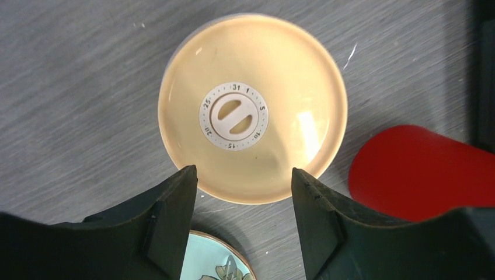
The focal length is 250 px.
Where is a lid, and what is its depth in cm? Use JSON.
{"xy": [253, 99], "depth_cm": 15.4}
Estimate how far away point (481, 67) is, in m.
0.225
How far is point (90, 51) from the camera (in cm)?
20.2
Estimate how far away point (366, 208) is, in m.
0.087
